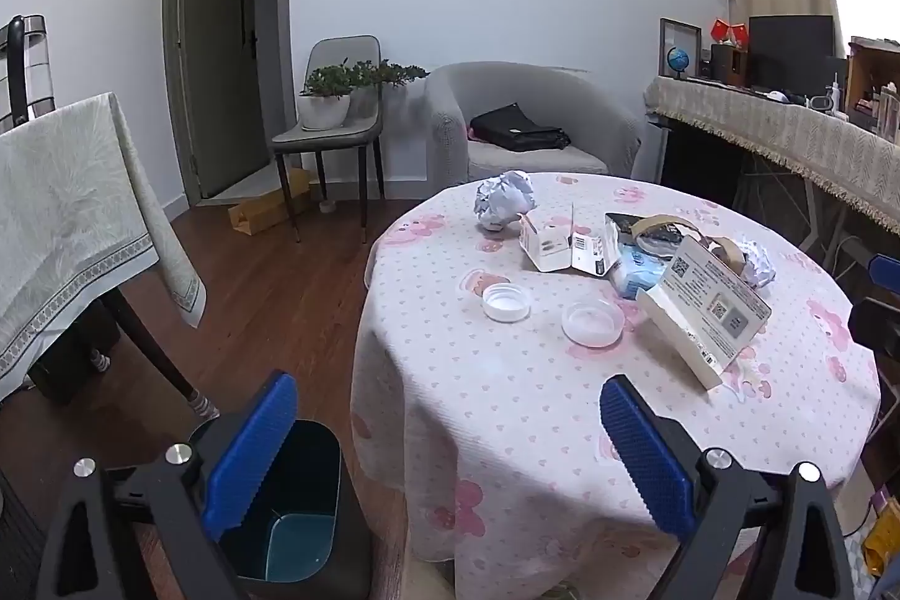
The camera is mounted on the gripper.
The white plastic lid located at (505, 303) measures 3.2 cm across.
The dark bin located at (302, 544) and the white plastic lid located at (505, 303) sit about 59.8 cm from each other.
Given the dark bin and the white plastic lid located at (505, 303), the farther one from the lens is the dark bin.
